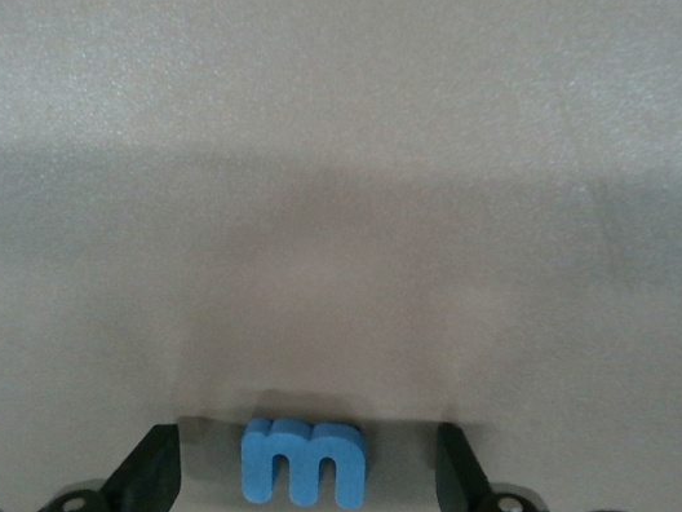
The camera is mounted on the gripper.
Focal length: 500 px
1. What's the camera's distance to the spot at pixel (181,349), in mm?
About 146 millimetres
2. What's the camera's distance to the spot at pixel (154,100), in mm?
About 132 millimetres
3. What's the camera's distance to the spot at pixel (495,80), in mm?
About 126 millimetres
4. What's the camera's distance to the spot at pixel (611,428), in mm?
About 142 millimetres
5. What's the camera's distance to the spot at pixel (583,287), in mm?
About 134 millimetres
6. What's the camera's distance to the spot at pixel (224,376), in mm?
About 147 millimetres
